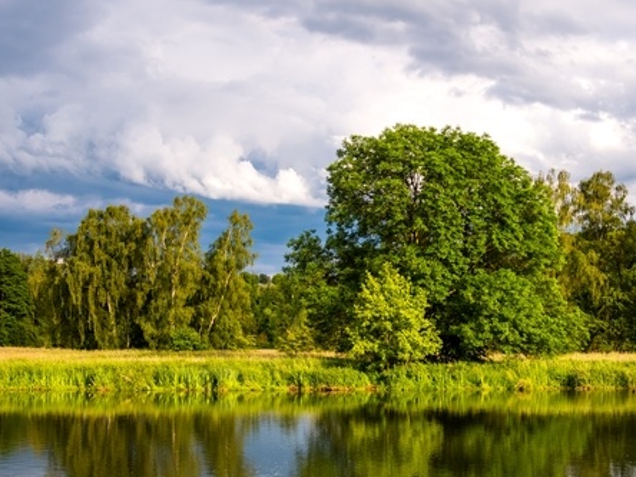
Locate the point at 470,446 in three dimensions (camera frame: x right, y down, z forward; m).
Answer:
(3.51, 4.79, 19.62)

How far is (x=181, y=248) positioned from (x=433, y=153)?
21.9 metres

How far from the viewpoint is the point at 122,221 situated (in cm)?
5438

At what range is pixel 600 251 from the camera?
58.1 m

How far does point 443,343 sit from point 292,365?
714 cm

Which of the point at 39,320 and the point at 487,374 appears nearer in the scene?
the point at 487,374

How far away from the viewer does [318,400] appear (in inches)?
1264

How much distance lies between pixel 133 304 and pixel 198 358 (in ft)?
49.1

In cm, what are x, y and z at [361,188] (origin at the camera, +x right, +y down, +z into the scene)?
(199, -217, 3903)

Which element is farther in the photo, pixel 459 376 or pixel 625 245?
pixel 625 245

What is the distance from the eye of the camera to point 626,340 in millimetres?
58648

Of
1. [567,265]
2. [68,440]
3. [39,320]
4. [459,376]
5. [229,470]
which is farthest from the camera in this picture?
[39,320]

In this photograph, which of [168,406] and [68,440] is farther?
[168,406]

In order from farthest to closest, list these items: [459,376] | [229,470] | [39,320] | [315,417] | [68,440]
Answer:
[39,320] → [459,376] → [315,417] → [68,440] → [229,470]

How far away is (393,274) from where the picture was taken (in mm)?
35212

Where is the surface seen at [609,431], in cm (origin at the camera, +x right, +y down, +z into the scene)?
(755, 500, 2170)

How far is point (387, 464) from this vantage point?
56.7 feet

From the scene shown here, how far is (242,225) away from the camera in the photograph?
187 ft

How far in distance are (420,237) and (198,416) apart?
604 inches

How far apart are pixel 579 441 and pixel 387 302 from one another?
14.9 metres

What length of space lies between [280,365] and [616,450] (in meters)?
19.2

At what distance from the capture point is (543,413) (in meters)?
26.6

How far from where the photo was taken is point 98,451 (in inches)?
773
